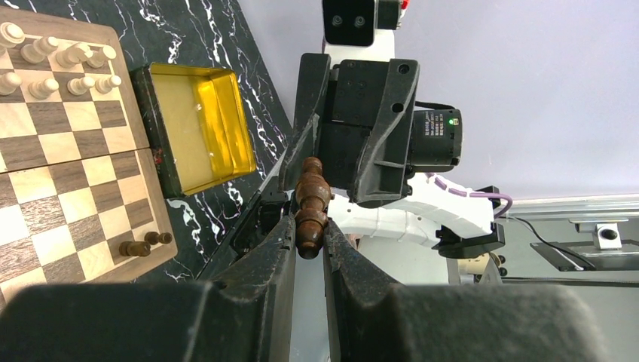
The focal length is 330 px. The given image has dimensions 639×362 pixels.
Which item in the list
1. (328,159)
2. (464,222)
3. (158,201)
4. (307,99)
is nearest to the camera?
(307,99)

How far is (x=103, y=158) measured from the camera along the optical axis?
13.80 inches

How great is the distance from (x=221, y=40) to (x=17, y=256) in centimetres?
45.1

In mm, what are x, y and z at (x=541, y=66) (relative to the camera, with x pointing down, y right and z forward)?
(-215, 417, 590)

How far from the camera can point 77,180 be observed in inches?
12.79

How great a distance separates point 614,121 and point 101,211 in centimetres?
85.6

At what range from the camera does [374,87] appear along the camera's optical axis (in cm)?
24.5

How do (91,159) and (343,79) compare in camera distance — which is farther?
(91,159)

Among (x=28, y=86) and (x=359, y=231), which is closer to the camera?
(x=28, y=86)

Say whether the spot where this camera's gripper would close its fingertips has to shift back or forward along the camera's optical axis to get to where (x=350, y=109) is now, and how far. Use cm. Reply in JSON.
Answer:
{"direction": "forward", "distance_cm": 10.0}

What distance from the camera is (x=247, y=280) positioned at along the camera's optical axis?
75 mm

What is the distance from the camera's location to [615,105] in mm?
598

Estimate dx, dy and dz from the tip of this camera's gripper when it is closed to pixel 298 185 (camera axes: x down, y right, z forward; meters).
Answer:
(-0.017, -0.005, 0.009)

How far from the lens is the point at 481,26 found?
574 mm

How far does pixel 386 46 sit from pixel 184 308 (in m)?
0.270

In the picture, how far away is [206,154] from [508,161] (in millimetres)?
631

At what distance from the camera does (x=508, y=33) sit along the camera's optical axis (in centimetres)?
57.1

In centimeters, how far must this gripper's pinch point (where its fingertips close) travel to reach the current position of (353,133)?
12.0

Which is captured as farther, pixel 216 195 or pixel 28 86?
pixel 216 195

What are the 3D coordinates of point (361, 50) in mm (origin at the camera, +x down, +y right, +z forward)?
(-108, 39, 263)

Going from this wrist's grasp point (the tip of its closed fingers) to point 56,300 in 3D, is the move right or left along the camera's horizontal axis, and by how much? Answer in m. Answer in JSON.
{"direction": "left", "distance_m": 0.023}

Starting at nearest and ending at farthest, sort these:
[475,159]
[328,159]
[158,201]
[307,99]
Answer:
[307,99]
[328,159]
[158,201]
[475,159]

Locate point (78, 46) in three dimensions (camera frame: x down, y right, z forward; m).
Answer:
(-0.131, -0.224, 0.306)

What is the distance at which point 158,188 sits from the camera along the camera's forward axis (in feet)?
1.344

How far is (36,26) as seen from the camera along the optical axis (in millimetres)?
306

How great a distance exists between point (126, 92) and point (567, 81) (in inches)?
28.58

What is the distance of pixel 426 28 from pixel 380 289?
2.112 ft
